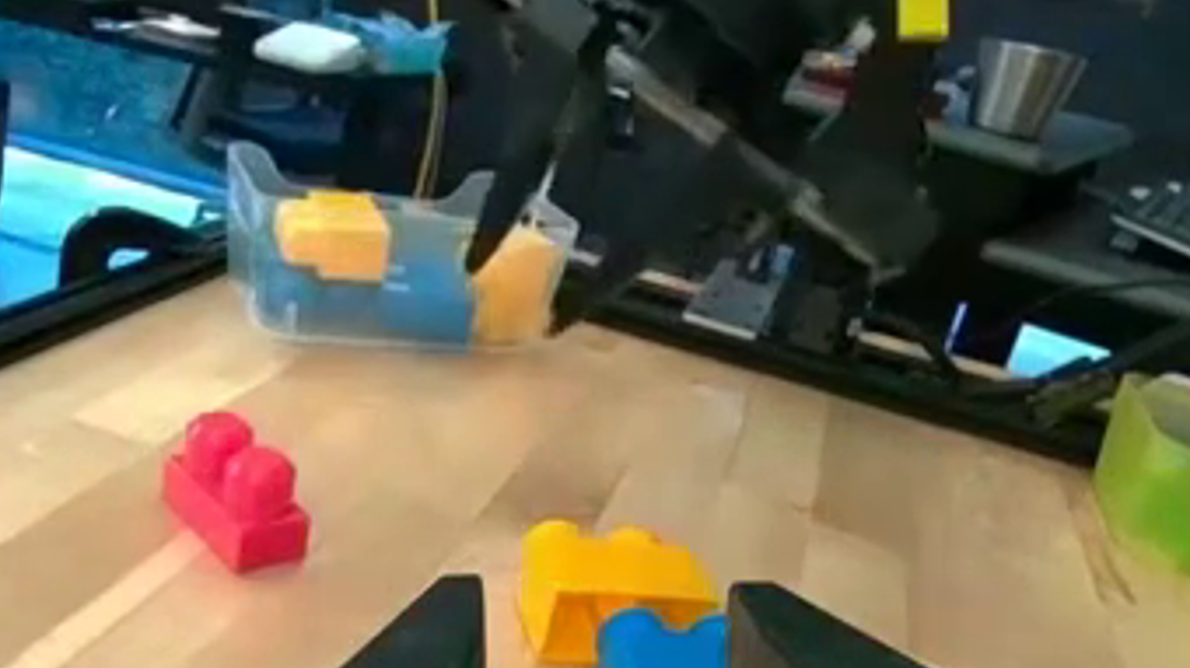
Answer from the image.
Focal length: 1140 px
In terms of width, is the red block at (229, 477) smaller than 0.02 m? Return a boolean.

false

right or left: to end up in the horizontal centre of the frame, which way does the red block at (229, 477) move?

right

